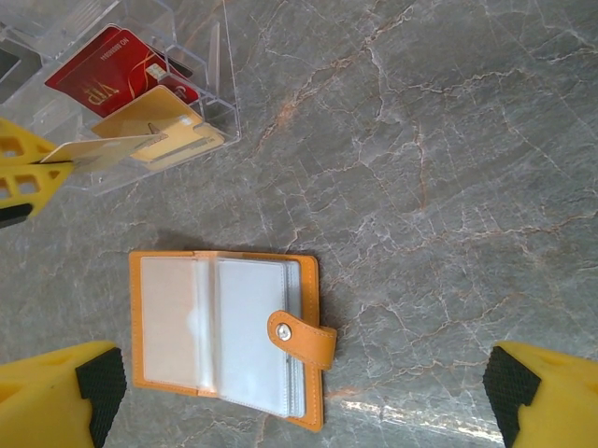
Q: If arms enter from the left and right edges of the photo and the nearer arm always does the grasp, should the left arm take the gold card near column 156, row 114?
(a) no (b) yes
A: b
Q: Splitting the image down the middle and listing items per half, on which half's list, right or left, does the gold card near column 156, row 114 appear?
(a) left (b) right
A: a
